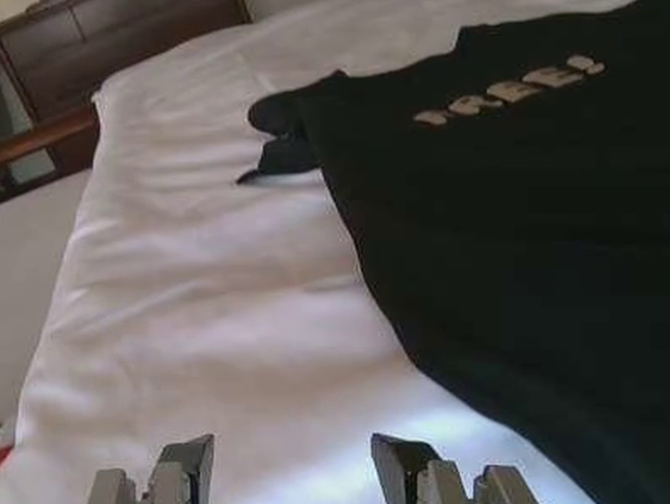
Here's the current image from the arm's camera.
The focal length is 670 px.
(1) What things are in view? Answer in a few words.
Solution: Gripper fingers, dark garment, white sheet, brown wooden furniture
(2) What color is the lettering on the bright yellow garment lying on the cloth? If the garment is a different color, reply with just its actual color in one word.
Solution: Black
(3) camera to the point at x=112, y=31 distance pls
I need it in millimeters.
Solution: ~3066 millimetres
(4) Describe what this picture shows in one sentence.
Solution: A dark garment with pale lettering lies spread on a white, cloth-covered surface in front of a gripper, with brown wooden furniture in the background.
